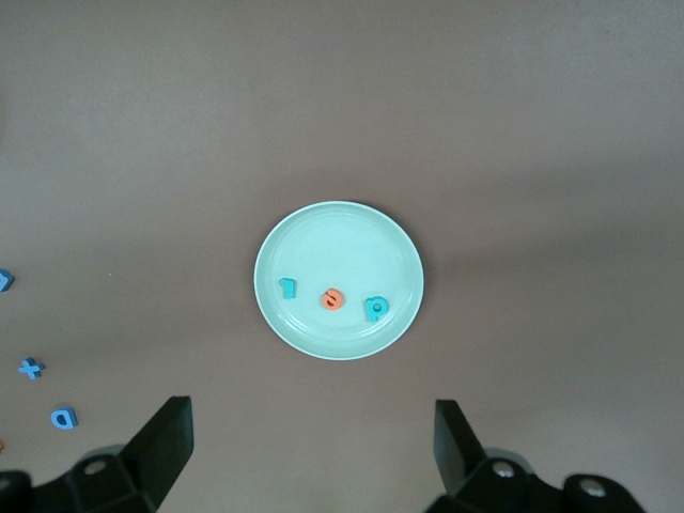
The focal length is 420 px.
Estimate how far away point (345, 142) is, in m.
0.458
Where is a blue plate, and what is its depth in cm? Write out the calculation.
Location: (338, 269)
Edge pixels: (254, 280), (423, 280)
Size in pixels = 423 − 254 = 169 px
True size ≈ 19.8 cm
Distance from the camera = focal length × true size ÷ size in pixels = 420 × 19.8 ÷ 169 = 49.2 cm
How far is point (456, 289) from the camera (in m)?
0.502
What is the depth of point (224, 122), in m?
0.458
